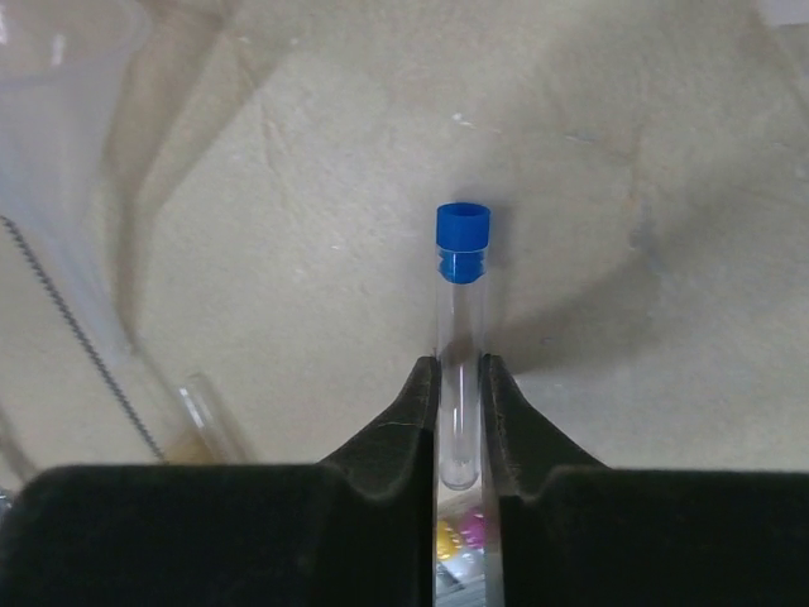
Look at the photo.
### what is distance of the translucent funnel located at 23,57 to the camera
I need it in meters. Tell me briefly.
It's about 0.138 m away.

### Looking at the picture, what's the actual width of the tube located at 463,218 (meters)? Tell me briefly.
It measures about 0.012 m.

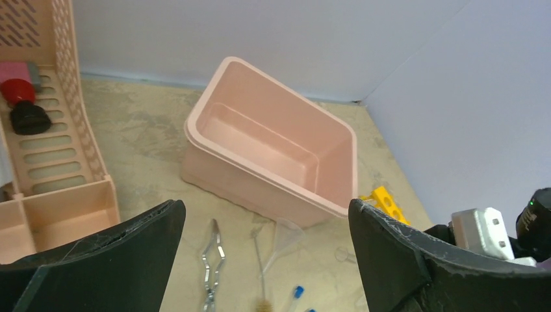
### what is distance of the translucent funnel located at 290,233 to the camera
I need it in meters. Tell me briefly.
It's about 0.531 m away.

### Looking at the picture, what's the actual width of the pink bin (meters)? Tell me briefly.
It measures about 0.286 m.

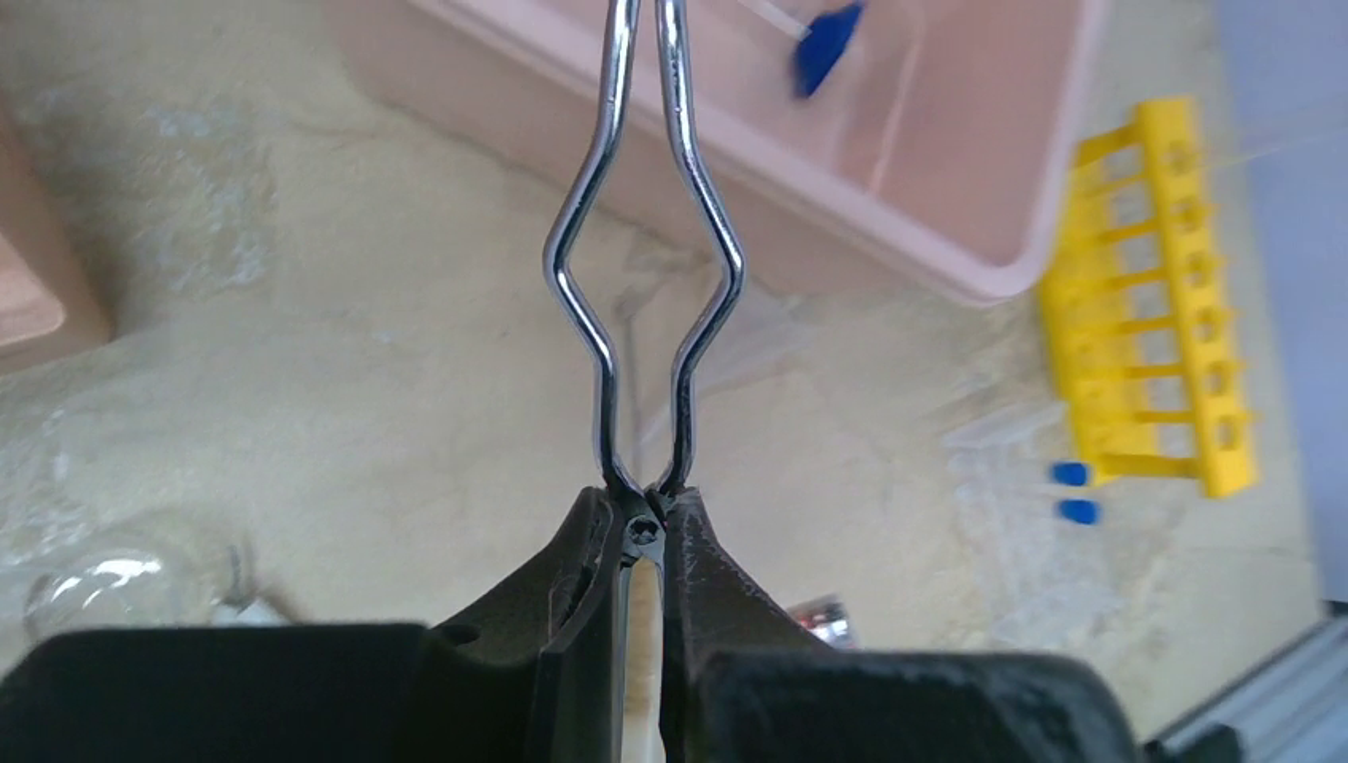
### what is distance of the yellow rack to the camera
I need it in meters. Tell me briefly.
It's about 0.463 m away.

